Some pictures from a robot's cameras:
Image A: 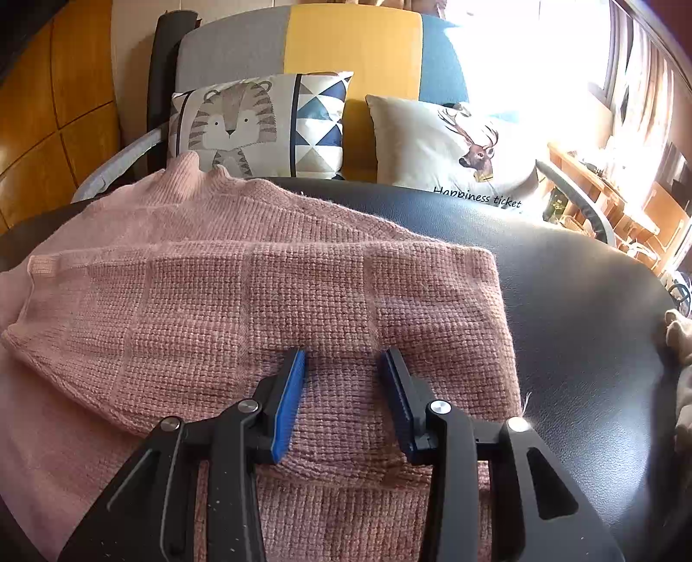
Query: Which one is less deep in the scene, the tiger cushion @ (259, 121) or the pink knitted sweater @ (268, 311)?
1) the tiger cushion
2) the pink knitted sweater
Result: 2)
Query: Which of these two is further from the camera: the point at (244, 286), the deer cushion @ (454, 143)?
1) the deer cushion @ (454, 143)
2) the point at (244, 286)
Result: 1)
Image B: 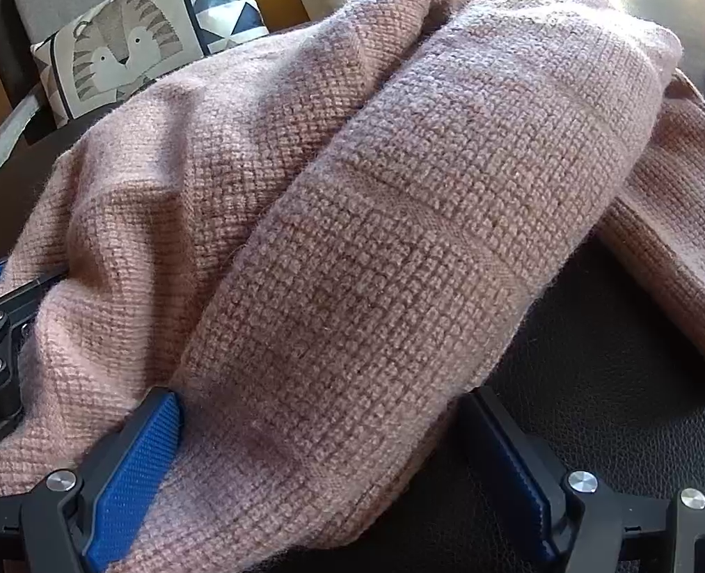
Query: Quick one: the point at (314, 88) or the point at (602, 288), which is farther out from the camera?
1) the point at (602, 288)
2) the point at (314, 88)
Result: 1)
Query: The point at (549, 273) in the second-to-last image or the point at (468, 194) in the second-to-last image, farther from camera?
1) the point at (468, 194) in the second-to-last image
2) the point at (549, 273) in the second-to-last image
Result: 1)
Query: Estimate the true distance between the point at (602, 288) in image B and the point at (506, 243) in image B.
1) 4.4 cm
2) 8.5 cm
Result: 2)
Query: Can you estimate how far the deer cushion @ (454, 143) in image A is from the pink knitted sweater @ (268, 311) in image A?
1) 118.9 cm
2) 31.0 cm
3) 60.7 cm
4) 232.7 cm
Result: 3)
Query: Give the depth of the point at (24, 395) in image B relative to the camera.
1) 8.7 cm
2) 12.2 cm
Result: 1)
